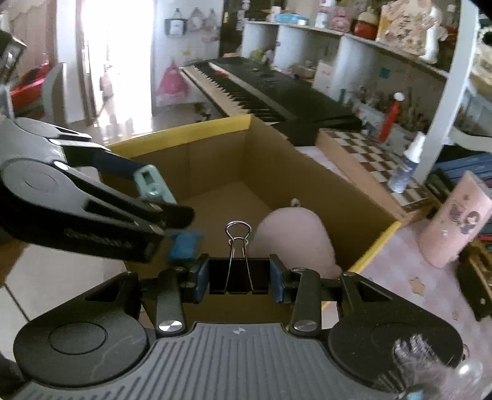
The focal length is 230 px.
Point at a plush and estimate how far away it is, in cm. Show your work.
Location: (292, 234)
Edge pixels: (258, 226), (333, 250)
Apparent size = √((333 − 258)² + (250 − 226)²) = 79 px
Physical size ≈ 8.2 cm
Distance from the camera = focal length × physical size / apparent size = 230 × 8.2 / 79 = 23.9 cm
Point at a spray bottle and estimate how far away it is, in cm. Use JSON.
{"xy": [410, 158], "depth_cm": 30.1}
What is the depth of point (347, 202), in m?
0.222
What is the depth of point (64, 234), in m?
0.072
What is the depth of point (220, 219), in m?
0.317
